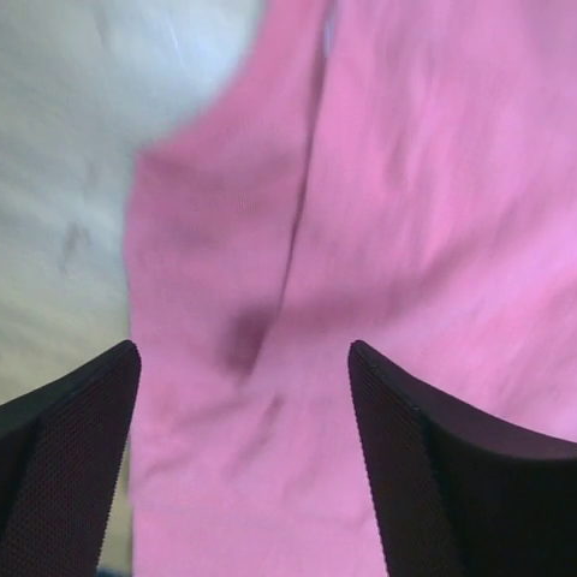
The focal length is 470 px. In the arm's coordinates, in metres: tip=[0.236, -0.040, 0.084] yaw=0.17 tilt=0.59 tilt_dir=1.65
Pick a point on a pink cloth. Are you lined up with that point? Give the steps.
Pink cloth: at (421, 192)
Going straight down, the gripper lands at: (237, 281)
Error right in the image ≈ 0.085 m
Error up in the image ≈ 0.041 m
Image right, in the arm's axes = (cos(yaw), sin(yaw)) = (cos(0.17), sin(0.17)) = (0.986, 0.169)
Image up, in the arm's axes = (-sin(yaw), cos(yaw)) = (-0.169, 0.986)
Move = error right · image right + error up · image up = 0.085 · (0.986, 0.169) + 0.041 · (-0.169, 0.986) = (0.077, 0.055) m
Goal = tip + move = (0.236, -0.040) + (0.077, 0.055) = (0.313, 0.015) m
Length of the move = √(0.077² + 0.055²) = 0.095 m
Lined up (within 0.02 m)? 0.095 ≥ 0.02, so no
